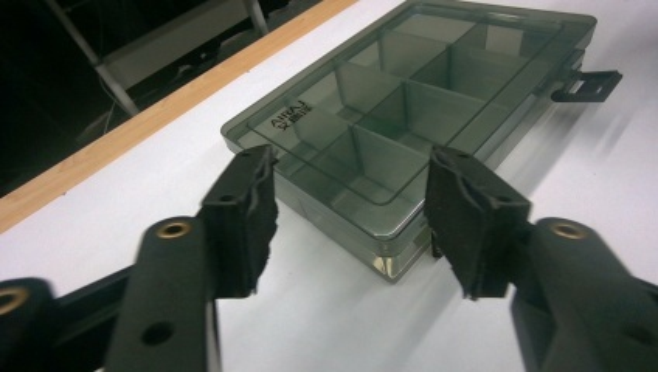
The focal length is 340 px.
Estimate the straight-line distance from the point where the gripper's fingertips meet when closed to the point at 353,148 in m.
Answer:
0.071

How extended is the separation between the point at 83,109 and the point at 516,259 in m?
1.962

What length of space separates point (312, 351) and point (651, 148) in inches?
8.40

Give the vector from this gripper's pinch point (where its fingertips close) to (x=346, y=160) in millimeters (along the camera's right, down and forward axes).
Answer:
(4, -8, 63)

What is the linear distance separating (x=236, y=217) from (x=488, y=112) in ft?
0.473

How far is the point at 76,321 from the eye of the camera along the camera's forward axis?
0.211 ft

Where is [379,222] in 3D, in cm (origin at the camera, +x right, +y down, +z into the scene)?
(2.1, 1.5, 13.9)

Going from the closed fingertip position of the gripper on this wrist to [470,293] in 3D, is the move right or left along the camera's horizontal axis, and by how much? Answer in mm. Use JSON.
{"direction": "right", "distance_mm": 30}

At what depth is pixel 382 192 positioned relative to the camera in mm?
151

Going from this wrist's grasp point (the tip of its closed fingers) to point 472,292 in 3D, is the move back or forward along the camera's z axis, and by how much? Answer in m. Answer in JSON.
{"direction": "back", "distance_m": 0.026}

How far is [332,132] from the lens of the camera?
0.617 ft

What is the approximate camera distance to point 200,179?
0.836 feet

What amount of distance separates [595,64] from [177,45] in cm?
166.8

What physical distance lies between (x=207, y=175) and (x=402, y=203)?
0.167m

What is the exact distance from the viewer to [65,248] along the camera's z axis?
0.235 m

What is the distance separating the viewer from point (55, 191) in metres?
0.320

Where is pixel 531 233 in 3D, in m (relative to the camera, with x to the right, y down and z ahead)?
(0.045, 0.011, 0.075)

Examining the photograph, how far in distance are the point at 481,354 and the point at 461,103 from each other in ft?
0.412

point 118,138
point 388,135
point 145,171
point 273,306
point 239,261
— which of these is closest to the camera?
point 239,261

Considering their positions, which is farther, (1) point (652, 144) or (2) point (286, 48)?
(2) point (286, 48)

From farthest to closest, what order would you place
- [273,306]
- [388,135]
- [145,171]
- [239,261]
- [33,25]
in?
[33,25] → [145,171] → [388,135] → [273,306] → [239,261]

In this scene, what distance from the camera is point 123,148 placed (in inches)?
13.65

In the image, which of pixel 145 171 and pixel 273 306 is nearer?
pixel 273 306

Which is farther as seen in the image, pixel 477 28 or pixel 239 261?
pixel 477 28

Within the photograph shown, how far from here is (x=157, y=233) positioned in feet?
0.242

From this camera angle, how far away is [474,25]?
9.88 inches

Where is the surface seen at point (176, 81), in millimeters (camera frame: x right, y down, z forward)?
(-876, -602, 1921)
